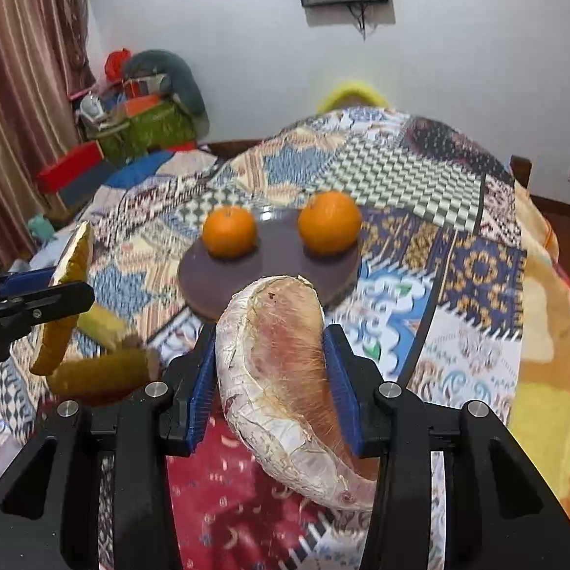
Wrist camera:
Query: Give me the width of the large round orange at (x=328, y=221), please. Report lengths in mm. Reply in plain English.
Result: I'd estimate 65 millimetres.
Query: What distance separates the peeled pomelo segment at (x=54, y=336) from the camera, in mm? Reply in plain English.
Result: Around 144 millimetres.
